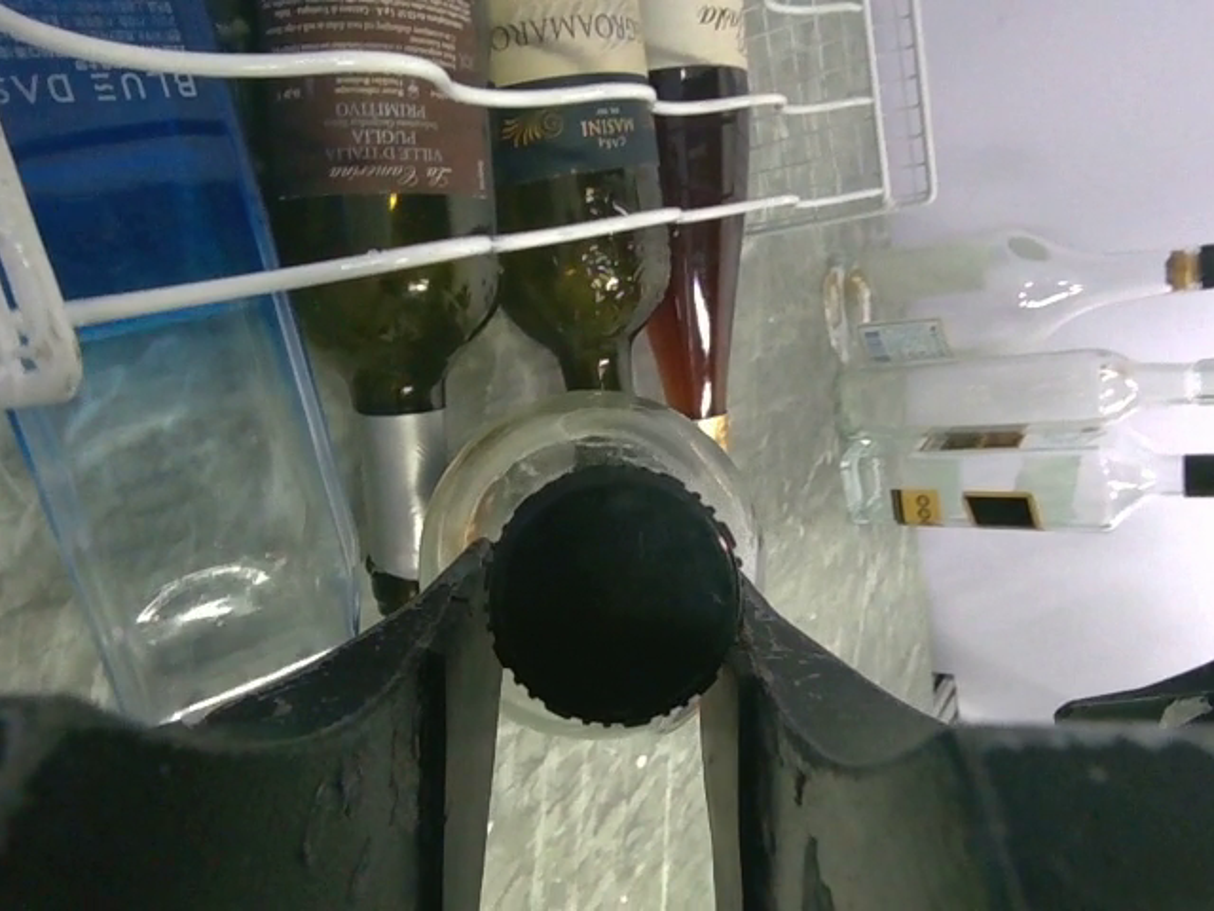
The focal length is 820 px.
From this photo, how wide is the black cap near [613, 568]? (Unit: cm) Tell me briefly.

The black cap near [613, 568] measures 3.5 centimetres across.

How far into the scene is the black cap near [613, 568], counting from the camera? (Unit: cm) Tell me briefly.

The black cap near [613, 568] is at a depth of 11.8 centimetres.

